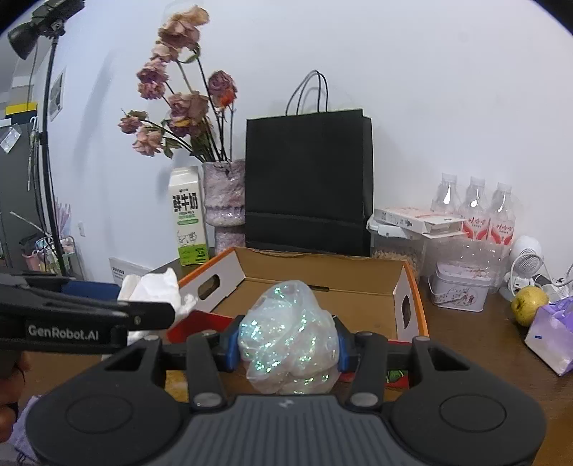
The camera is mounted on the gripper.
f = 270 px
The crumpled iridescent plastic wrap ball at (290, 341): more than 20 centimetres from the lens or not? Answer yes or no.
no
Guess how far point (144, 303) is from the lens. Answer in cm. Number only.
13.2
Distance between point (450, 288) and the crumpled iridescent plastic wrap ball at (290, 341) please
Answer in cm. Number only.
39.4
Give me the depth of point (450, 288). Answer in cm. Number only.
38.7
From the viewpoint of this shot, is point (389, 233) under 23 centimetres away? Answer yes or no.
no
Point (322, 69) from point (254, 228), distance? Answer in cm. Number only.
39.2
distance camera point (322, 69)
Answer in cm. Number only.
47.7
